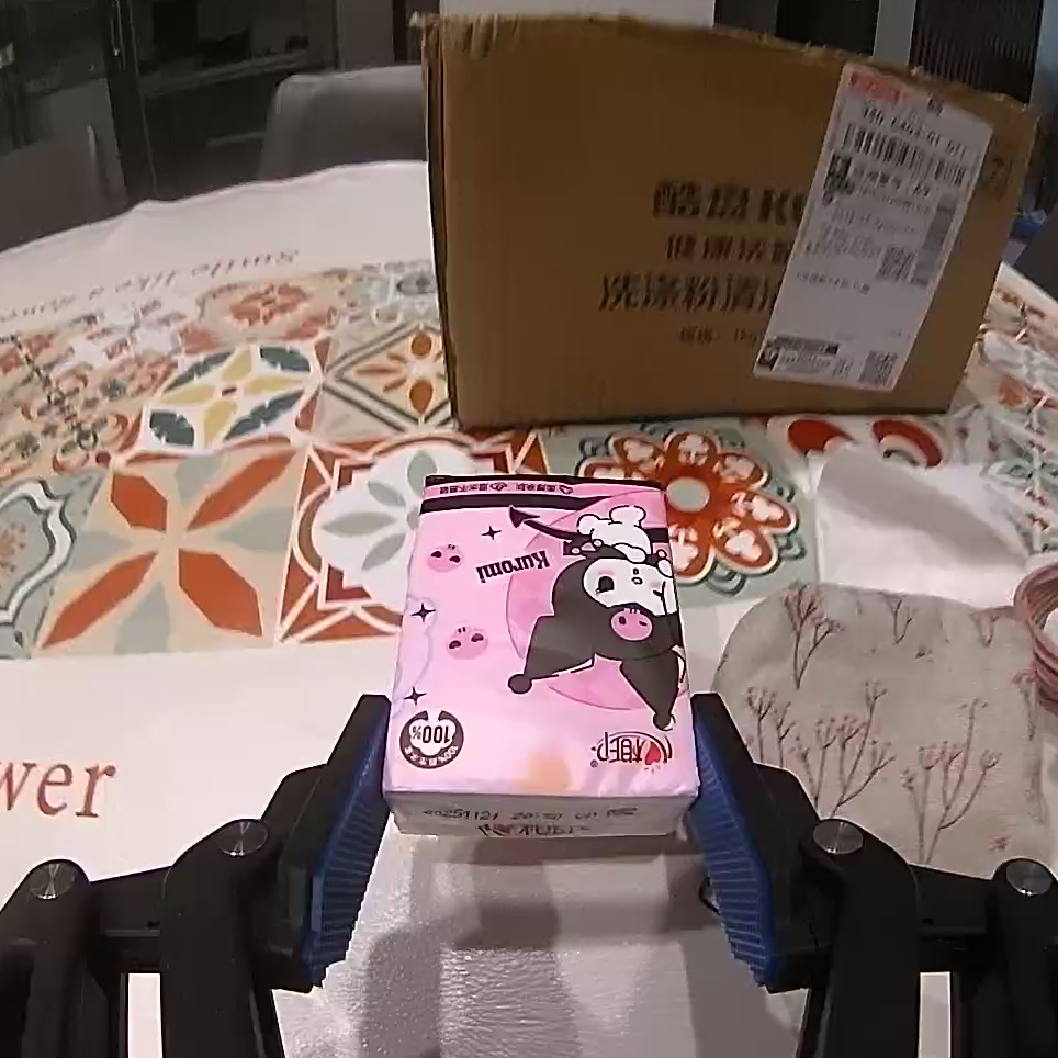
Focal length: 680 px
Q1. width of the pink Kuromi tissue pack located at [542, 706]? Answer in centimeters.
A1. About 4.9 centimeters, judging by the image.

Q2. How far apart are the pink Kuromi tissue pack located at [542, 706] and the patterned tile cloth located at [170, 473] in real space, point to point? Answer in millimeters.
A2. I get 204 millimeters.

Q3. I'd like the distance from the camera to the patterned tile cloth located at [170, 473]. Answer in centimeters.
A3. The camera is 23.9 centimeters from the patterned tile cloth located at [170, 473].

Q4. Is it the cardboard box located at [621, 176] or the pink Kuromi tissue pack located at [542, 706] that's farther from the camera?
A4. The cardboard box, I'd say.

